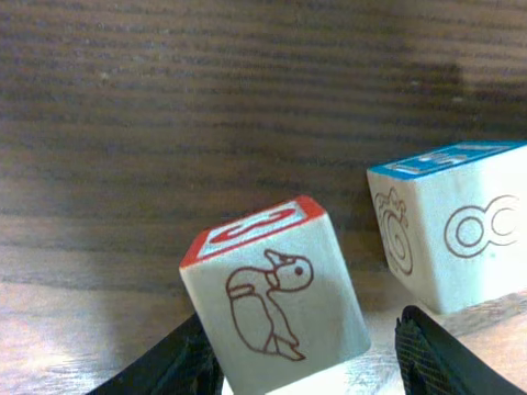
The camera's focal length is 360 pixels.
1. quick one: does the red-topped block near (277, 290) move right or left to get to the blue-topped block near (457, 225)?
Right
2. To get to the red-topped block near (277, 290), what vertical direction in the photo does the blue-topped block near (457, 225) need to move in?
Down
